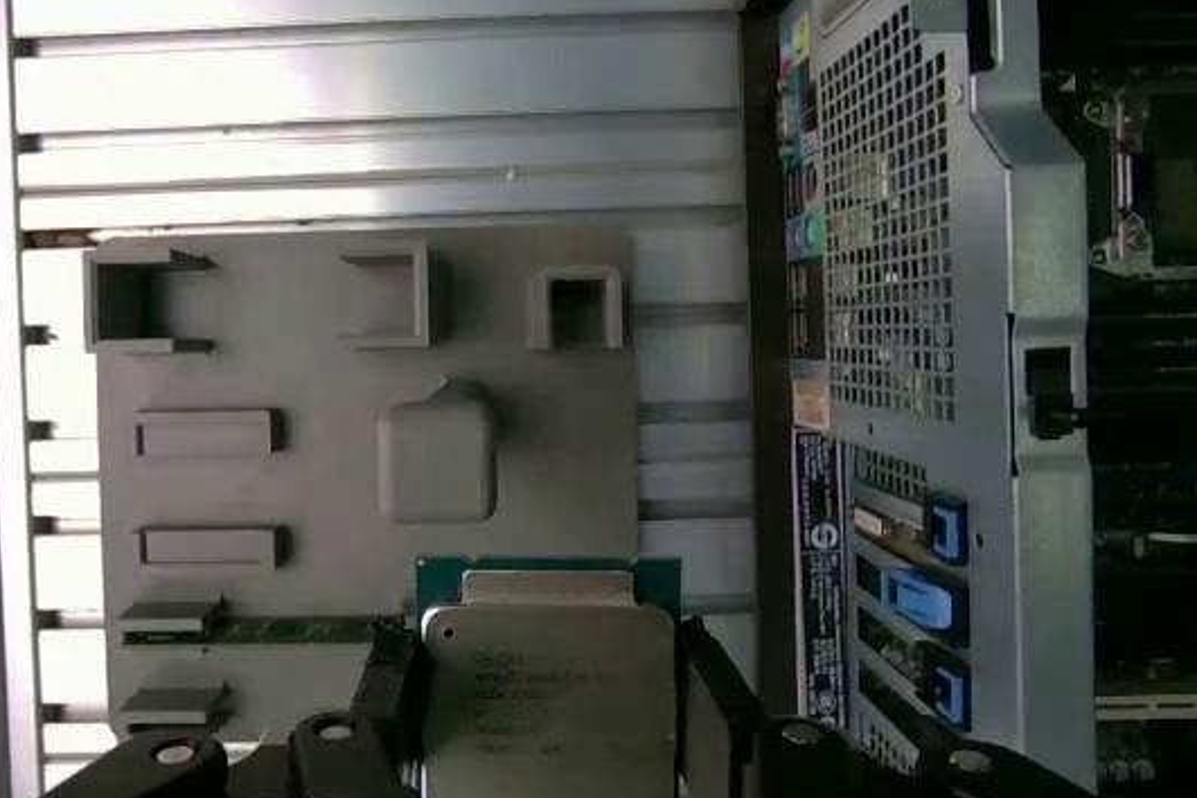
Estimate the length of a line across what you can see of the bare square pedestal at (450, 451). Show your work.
Physical size ≈ 2.8 cm
Opposite edges: (379, 451), (494, 451)
Apparent size = 494 - 379 = 115 px
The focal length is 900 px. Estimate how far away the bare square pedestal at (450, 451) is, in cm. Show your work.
Distance = focal length · physical size / apparent size = 900 · 2.8 / 115 = 21.9 cm
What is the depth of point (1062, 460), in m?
0.193
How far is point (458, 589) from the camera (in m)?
0.155
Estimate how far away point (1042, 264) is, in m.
0.192
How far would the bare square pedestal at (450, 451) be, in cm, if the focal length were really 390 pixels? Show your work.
Distance = focal length · physical size / apparent size = 390 · 2.8 / 115 = 9.5 cm
